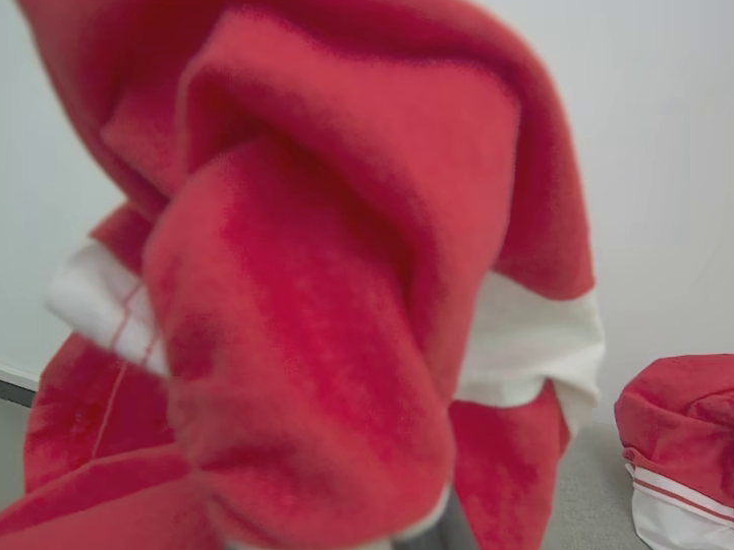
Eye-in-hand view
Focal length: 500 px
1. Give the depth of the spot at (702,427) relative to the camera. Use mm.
355
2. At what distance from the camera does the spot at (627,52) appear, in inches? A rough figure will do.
21
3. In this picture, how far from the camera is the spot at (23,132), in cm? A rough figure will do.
69
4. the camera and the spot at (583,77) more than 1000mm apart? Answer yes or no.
no
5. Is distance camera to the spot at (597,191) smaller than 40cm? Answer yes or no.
no
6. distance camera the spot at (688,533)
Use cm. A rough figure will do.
33
